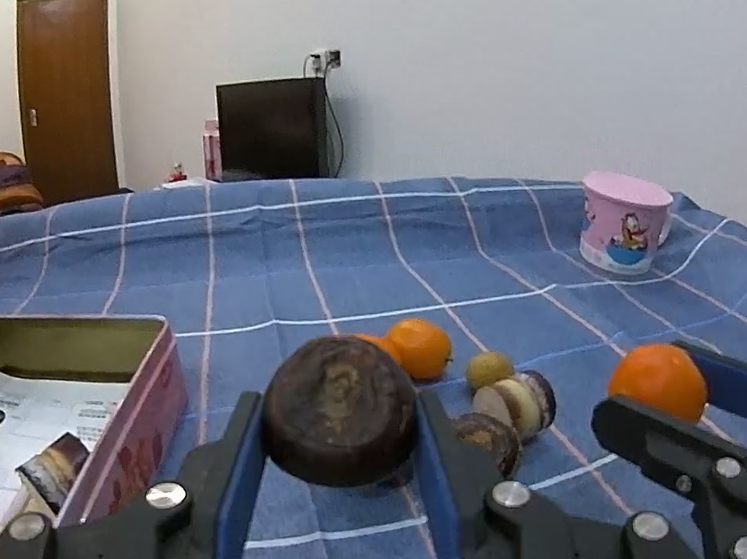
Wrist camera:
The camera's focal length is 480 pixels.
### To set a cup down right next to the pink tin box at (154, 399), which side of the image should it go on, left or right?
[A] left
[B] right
[A]

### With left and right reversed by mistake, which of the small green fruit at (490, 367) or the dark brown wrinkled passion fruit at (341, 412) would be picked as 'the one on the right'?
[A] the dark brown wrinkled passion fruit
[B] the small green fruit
[A]

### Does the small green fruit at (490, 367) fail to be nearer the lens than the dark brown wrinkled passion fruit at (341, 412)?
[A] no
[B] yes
[B]

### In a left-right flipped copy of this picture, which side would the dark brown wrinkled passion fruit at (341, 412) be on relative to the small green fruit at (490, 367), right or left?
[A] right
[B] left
[A]

